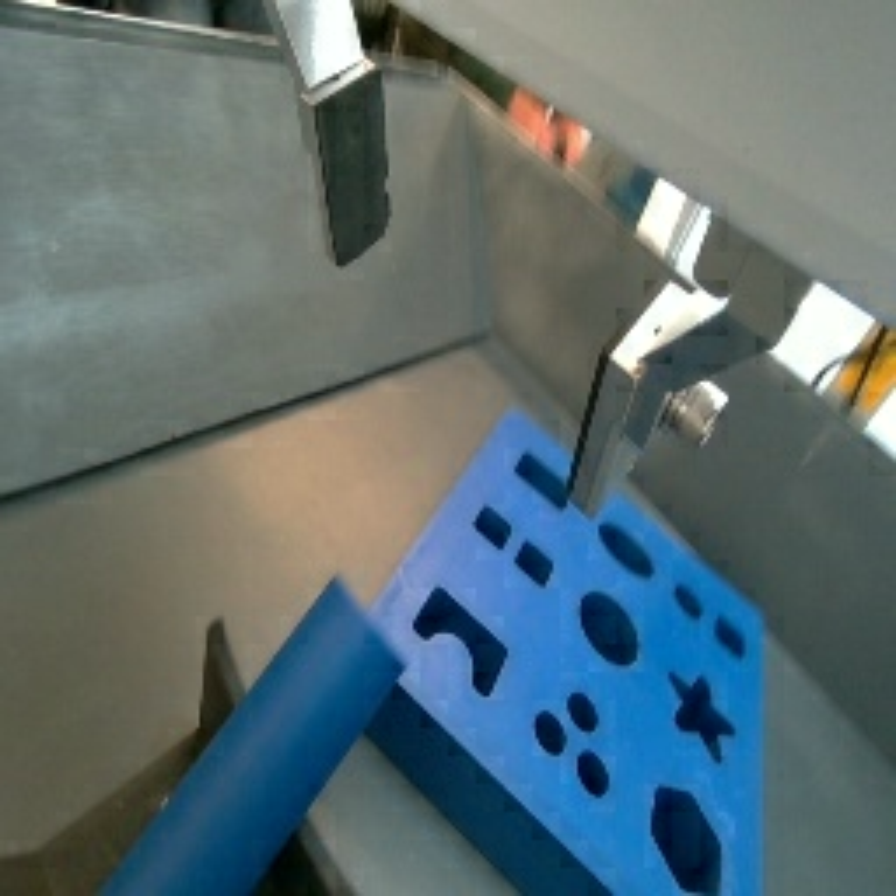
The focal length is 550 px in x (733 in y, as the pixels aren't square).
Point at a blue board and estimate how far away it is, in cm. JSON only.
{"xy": [575, 694], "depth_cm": 31.4}
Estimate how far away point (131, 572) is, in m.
0.314
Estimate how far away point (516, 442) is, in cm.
43.1
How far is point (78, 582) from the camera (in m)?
0.300
